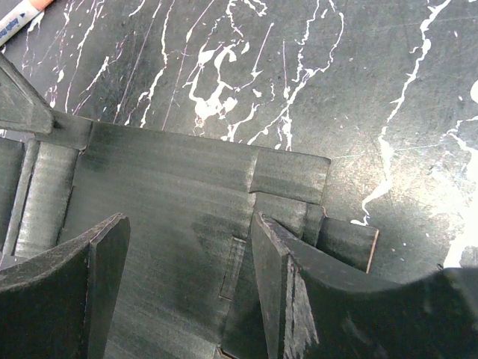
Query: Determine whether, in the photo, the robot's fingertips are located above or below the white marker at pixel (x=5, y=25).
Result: Below
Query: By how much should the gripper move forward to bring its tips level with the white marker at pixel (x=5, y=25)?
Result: About 19.6 cm
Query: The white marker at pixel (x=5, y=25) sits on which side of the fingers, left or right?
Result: Left
